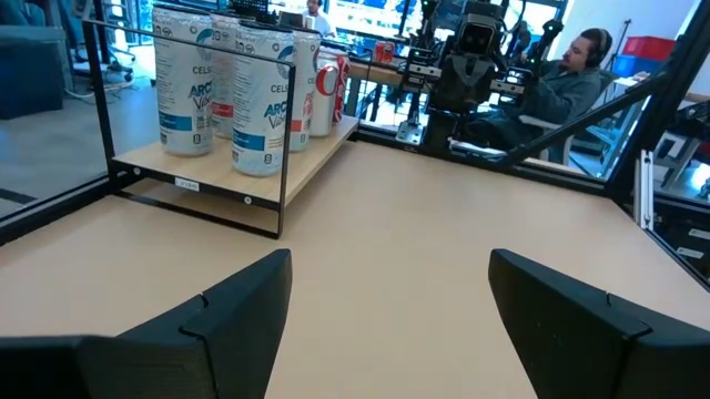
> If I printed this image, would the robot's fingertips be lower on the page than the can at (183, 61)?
yes
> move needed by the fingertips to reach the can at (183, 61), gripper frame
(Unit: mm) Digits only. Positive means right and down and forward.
[-204, -68, 325]
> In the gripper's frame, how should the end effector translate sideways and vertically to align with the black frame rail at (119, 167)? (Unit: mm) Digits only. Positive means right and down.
[-297, 50]
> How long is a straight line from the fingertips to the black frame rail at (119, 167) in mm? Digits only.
437
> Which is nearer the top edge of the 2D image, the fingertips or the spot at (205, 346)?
the fingertips
